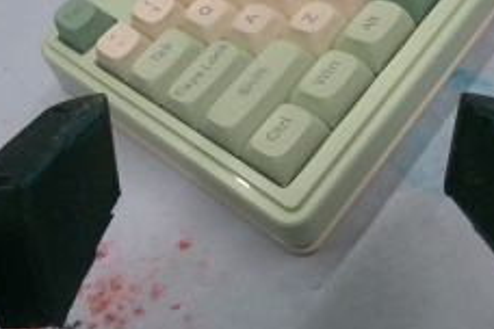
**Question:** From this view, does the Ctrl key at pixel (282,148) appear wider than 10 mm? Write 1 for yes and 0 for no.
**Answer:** 1

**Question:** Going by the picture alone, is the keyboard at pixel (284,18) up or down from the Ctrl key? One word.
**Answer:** Up.

